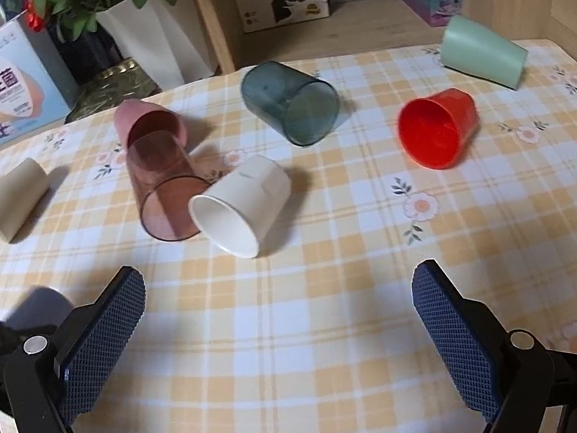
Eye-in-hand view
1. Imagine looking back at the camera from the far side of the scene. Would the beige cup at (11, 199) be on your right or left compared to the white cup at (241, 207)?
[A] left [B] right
B
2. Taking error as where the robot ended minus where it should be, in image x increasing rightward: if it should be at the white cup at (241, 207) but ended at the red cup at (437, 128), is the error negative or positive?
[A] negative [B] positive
B
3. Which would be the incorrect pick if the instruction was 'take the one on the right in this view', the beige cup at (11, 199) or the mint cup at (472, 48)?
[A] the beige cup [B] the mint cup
A
